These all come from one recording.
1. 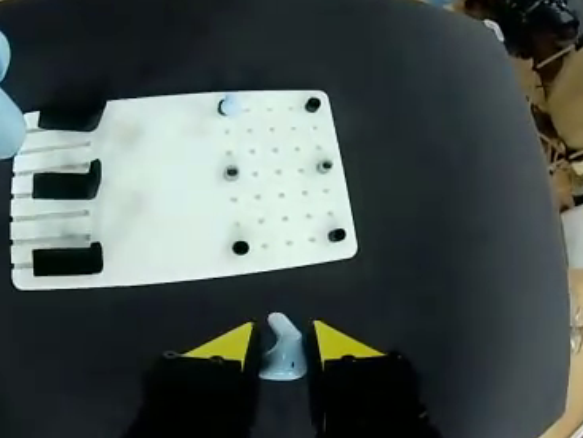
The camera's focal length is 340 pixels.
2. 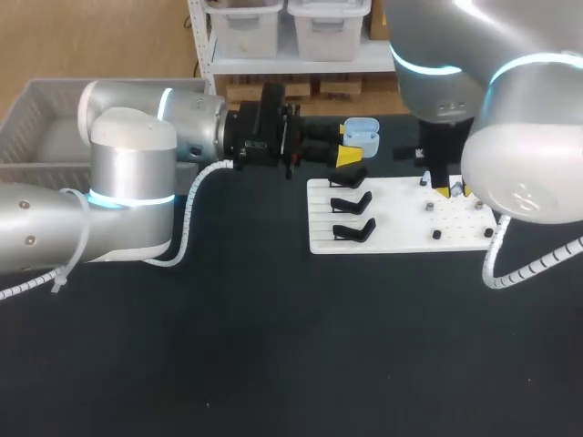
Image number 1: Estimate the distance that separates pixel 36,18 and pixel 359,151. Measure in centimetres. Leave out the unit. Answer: 40.0
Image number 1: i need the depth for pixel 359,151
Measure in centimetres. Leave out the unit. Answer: 31.3
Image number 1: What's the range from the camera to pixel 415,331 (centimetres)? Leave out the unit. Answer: 29.3
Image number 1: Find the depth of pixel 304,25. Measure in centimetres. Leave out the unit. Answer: 32.8
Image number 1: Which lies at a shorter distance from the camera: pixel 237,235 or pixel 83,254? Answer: pixel 83,254
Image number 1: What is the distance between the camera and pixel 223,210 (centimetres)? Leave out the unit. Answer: 26.2
